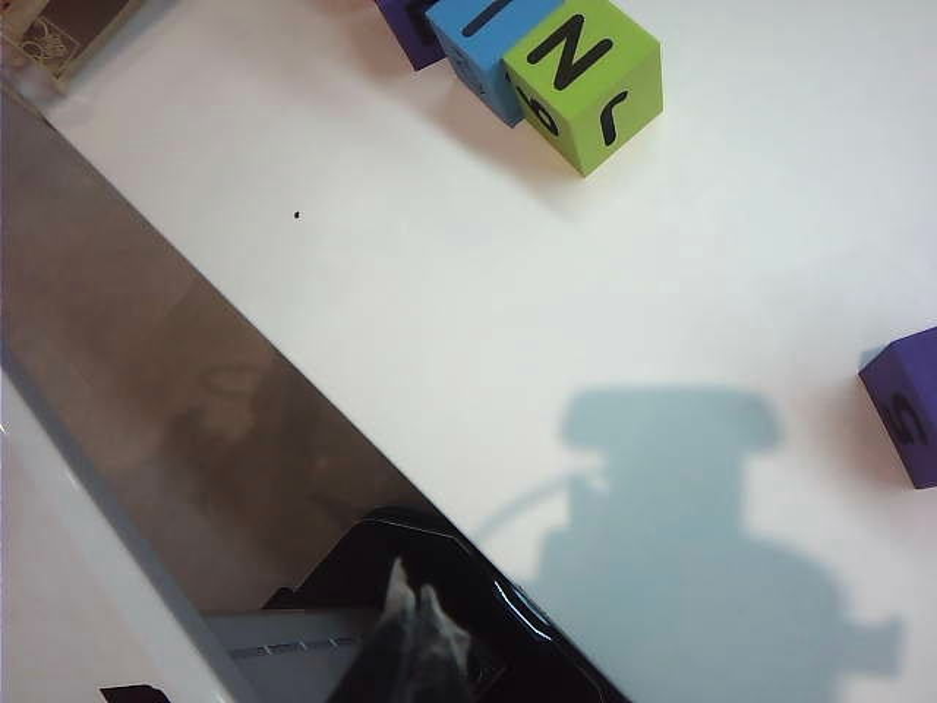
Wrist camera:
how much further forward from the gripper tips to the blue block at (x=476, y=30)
Approximately 28.3 cm

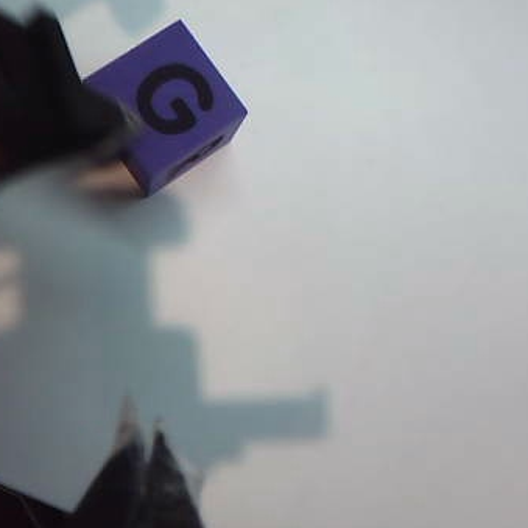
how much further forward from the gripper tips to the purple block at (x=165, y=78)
Approximately 21.0 cm

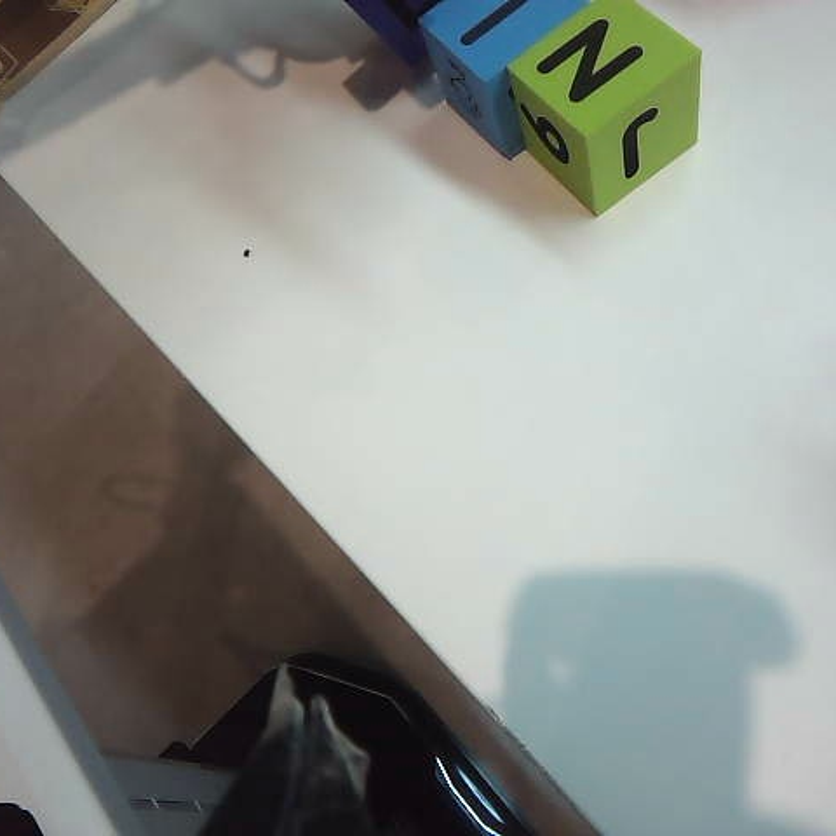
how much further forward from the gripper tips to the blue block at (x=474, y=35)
Approximately 29.0 cm

